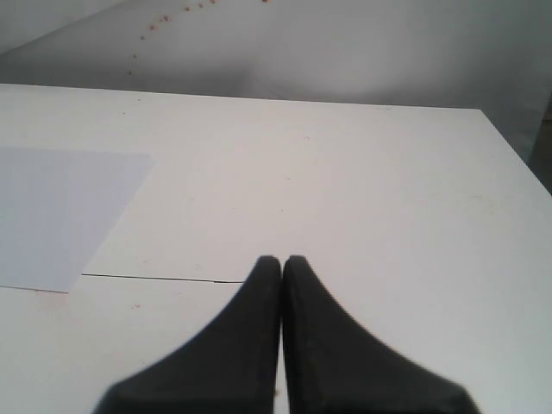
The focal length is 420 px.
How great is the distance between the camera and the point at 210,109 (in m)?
0.629

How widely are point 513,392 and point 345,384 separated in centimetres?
28.6

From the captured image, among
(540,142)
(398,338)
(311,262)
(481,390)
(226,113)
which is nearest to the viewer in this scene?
(481,390)

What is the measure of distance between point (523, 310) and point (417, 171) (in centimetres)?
20.6

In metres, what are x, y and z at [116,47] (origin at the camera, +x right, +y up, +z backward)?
(-0.262, 0.234, -0.707)

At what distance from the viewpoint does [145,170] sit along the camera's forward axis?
48.5 cm

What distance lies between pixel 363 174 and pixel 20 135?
0.430m

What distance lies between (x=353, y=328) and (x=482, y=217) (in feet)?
1.327

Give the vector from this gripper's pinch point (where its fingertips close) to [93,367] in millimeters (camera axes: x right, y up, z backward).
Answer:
(-121, -84, -163)

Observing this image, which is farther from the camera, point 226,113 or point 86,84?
point 86,84

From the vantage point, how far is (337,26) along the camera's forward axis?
65.3cm

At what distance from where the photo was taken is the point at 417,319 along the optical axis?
32.5cm

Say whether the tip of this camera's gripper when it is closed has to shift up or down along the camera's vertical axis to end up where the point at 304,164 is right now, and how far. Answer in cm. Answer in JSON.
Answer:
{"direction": "up", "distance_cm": 6.4}

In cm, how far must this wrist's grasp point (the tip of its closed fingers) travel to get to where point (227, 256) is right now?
25.9

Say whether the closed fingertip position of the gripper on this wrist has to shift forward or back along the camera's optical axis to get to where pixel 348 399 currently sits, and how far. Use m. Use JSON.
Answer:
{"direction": "back", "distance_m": 0.069}

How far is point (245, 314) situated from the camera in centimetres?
8.3

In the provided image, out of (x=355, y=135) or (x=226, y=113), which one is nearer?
(x=355, y=135)

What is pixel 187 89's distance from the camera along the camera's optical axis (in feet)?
2.422

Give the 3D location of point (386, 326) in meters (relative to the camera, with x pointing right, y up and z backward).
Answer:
(0.083, -0.102, -0.318)

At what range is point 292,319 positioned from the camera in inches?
3.35

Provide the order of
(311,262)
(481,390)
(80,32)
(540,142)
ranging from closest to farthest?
(481,390), (311,262), (80,32), (540,142)

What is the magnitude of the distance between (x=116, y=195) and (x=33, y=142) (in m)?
0.169

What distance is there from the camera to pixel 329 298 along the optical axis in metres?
0.091

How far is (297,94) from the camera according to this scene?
0.725m

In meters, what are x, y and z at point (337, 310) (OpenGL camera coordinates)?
(0.013, -0.024, -0.086)

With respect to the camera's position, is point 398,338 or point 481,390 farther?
point 398,338

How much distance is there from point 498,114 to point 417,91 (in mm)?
145
